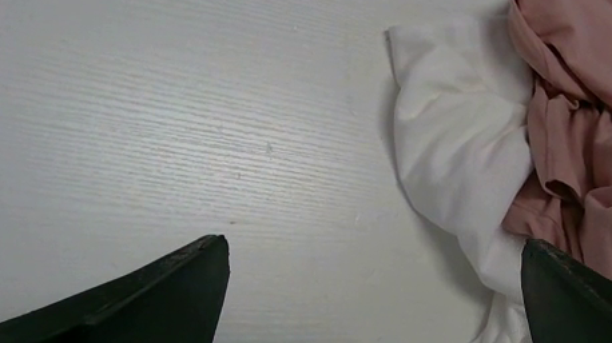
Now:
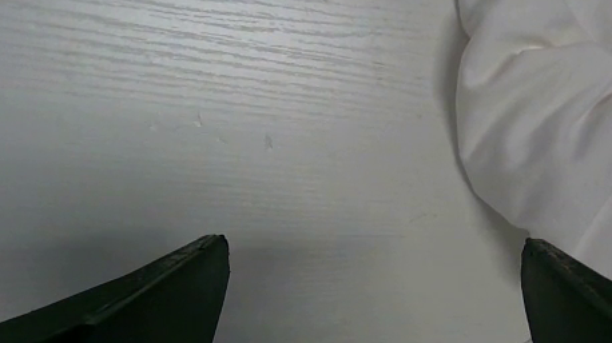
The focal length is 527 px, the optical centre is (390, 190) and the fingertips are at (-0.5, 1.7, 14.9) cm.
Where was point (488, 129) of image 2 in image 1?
[419, 155]
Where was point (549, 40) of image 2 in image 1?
[460, 88]
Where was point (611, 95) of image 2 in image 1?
[509, 131]
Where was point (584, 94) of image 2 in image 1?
[489, 128]
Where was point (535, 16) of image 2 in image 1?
[447, 70]
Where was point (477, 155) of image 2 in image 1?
[412, 174]
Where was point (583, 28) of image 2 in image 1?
[487, 85]
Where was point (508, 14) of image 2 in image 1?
[428, 69]
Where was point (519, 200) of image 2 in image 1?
[445, 207]
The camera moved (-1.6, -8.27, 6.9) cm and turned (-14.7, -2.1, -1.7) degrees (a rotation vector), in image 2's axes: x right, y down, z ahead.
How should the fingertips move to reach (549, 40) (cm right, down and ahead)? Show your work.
In image 1: (460, 88)
Lens distortion: small
Without the rotation = (460, 88) rotated by (14.7, 2.1, 1.7) degrees = (492, -61)
Disparity in y = -61 - 40 = -101 px
Pixels from centre = -61 - 190 = -251 px
Depth = (focal length * move down - pixels from centre * move ahead) / disparity = (527 * (-8.27) - (-251) * 6.9) / (-101) = (-4358.29 - (-1731.9)) / (-101) = -2626.39 / (-101) = 26.0 cm
Right of the camera = (x - centre x) * depth / focal length = (549 - 390) * 26.0 / 527 = 7.8 cm
Down from the camera = (y - centre y) * depth / focal length = (40 - 190) * 26.0 / 527 = -7.4 cm
Offset = (right, down, depth) - fingertips = (7.8, -7.4, 26.0) - (-0.5, 1.7, 14.9) = (8.3, -9.1, 11.1) cm
Is that point where the fingertips would close? no
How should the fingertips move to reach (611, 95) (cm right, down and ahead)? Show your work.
In image 1: (509, 131)
Lens distortion: small
Without the rotation = (509, 131) rotated by (14.7, 2.1, 1.7) degrees = (542, -10)
Disparity in y = -10 - 95 = -105 px
Pixels from centre = -10 - 190 = -200 px
Depth = (focal length * move down - pixels from centre * move ahead) / disparity = (527 * (-8.27) - (-200) * 6.9) / (-105) = (-4358.29 - (-1380)) / (-105) = -2978.29 / (-105) = 28.4 cm
Right of the camera = (x - centre x) * depth / focal length = (611 - 390) * 28.4 / 527 = 11.9 cm
Down from the camera = (y - centre y) * depth / focal length = (95 - 190) * 28.4 / 527 = -5.1 cm
Offset = (right, down, depth) - fingertips = (11.9, -5.1, 28.4) - (-0.5, 1.7, 14.9) = (12.4, -6.8, 13.5) cm
Is that point where the fingertips would close? no
